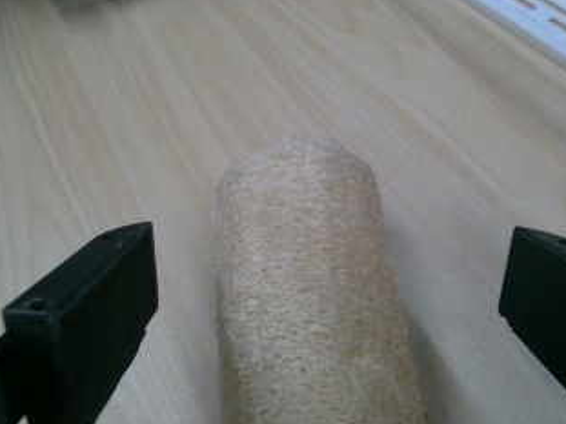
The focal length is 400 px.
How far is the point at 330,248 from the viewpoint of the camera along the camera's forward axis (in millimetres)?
93

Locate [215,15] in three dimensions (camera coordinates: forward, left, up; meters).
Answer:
(0.215, 0.037, 0.107)

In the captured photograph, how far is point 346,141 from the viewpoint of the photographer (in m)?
0.167

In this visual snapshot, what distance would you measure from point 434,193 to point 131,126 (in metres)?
0.134

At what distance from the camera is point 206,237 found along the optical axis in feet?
0.490

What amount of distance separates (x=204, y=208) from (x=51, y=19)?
0.165 meters

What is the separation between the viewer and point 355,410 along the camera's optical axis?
0.078 meters

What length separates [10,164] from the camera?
175 millimetres

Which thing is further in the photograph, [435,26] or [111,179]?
[435,26]

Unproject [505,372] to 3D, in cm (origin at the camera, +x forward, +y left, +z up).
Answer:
(11.9, -6.8, -4.9)

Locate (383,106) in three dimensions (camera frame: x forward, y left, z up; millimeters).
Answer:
(174, -44, 47)

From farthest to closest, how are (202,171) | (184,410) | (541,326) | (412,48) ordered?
(412,48) > (202,171) > (184,410) > (541,326)

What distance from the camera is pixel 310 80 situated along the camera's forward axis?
0.185 metres

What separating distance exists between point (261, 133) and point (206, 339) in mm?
88

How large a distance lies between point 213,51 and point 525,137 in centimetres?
15.0

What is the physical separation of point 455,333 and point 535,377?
0.082 ft

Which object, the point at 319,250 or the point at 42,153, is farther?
the point at 42,153

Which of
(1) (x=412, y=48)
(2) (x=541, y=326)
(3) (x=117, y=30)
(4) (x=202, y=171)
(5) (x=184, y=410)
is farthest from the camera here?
(3) (x=117, y=30)

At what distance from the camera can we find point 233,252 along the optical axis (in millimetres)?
100

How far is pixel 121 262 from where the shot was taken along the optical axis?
73 millimetres

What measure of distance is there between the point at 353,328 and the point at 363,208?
0.032 metres

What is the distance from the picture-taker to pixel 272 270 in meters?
0.091
